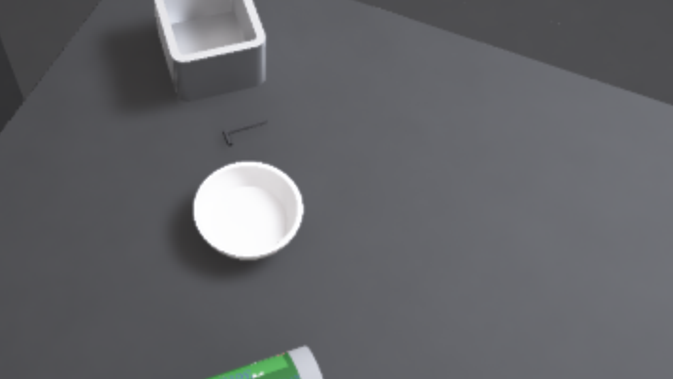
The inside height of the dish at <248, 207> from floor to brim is 2.1 cm.
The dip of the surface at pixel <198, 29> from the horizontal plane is 1 deg.
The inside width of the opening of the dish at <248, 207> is 8.5 cm.
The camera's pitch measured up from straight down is 32 deg.
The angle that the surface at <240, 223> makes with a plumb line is 90 deg.
